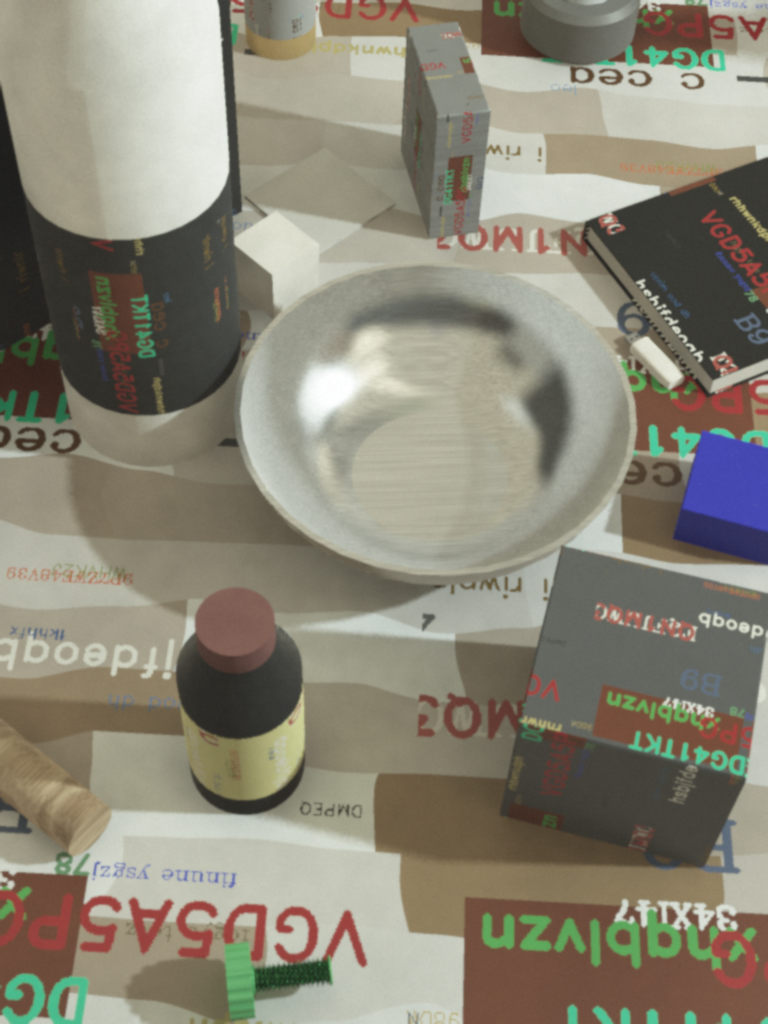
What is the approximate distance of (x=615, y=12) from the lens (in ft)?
3.084

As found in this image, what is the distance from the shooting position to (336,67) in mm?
957

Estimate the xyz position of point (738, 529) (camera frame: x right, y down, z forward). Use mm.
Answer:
(165, 8, 743)

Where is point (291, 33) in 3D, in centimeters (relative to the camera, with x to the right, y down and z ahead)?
(-5.5, -28.3, 94.5)

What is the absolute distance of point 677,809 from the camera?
63.3 centimetres

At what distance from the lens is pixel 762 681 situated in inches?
28.39

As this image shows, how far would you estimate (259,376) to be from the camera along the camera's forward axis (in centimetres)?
75.6

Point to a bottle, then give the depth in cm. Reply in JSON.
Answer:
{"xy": [242, 704], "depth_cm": 60.6}

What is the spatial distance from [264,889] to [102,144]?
0.306m

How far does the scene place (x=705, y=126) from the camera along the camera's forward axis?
3.071 feet

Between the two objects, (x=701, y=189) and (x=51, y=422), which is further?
(x=701, y=189)

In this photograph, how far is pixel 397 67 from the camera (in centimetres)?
95.9

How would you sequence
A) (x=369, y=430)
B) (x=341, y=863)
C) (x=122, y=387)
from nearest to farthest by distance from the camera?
(x=341, y=863)
(x=122, y=387)
(x=369, y=430)

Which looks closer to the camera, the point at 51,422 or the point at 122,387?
the point at 122,387

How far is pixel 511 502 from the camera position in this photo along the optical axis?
0.769 meters

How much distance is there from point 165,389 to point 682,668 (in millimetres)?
270

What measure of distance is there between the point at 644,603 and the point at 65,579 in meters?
0.272

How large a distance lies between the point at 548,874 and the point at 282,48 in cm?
53.1
